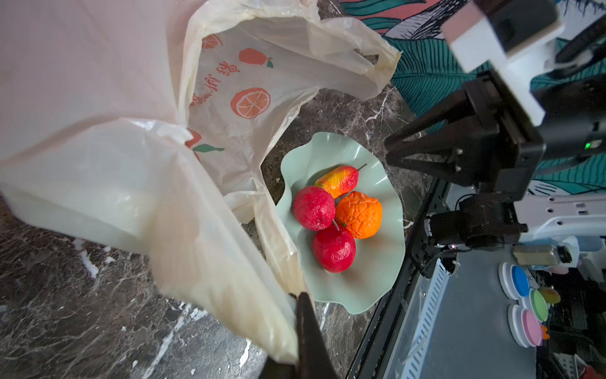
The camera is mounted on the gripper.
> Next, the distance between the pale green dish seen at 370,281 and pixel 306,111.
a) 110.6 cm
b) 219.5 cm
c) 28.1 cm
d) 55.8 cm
c) 28.1 cm
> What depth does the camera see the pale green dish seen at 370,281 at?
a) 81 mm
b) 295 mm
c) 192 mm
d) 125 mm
b) 295 mm
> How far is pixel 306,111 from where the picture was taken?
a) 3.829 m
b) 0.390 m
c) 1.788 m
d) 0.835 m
b) 0.390 m
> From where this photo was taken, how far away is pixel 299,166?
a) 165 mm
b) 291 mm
b) 291 mm
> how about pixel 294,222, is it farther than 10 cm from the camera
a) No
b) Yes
b) Yes
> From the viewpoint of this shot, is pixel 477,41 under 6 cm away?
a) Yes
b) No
b) No
